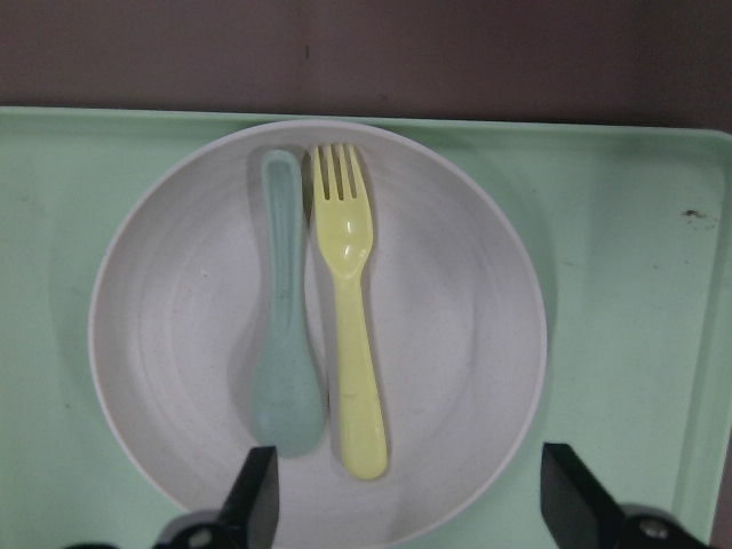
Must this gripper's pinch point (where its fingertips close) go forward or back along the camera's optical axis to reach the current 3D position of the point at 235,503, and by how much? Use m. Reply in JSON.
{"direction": "back", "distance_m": 0.041}

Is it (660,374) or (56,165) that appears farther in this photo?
(660,374)

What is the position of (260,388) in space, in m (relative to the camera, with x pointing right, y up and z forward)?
(-0.051, -0.054, 0.255)

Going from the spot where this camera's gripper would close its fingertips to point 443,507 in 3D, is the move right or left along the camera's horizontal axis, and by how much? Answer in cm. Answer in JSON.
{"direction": "right", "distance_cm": 2.5}

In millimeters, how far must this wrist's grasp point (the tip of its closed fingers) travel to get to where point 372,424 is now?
96

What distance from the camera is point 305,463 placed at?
26.7 centimetres

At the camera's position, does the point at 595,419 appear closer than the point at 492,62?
No

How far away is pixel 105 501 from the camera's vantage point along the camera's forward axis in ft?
0.886

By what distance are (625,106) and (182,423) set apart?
251mm

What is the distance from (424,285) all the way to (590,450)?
0.122 metres

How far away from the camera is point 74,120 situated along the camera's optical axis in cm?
23.2

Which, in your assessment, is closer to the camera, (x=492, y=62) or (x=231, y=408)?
(x=492, y=62)

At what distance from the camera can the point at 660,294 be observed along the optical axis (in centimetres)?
25.3

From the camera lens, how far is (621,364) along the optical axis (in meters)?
0.259

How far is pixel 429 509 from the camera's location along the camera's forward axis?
0.858 ft

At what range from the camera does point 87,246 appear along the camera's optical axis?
0.244m

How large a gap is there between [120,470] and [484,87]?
0.255 metres

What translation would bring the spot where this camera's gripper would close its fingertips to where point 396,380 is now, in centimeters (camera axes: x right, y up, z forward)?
(0.2, 0.7, 9.8)

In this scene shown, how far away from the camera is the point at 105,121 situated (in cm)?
23.3

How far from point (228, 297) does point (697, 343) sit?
0.227 m

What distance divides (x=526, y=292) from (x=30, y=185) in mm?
228

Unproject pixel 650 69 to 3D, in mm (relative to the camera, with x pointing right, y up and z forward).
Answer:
(125, 92, 233)

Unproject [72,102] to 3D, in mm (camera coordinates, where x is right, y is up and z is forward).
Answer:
(-130, 77, 233)

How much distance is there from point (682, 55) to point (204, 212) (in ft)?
0.726

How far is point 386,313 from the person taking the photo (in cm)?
25.1
